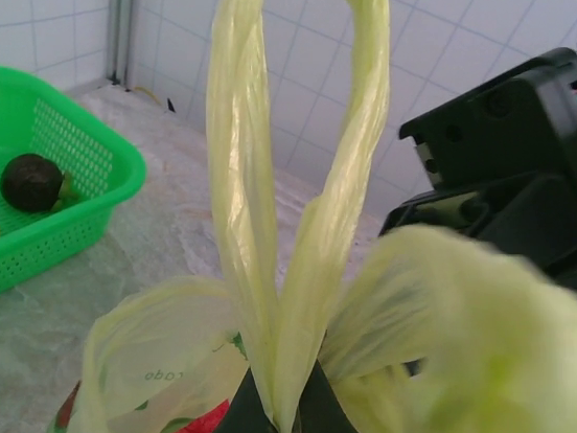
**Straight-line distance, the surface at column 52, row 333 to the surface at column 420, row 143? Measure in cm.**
35.5 cm.

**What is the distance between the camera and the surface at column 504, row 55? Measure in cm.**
55.8 cm.

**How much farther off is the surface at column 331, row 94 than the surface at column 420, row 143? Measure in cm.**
51.4 cm.

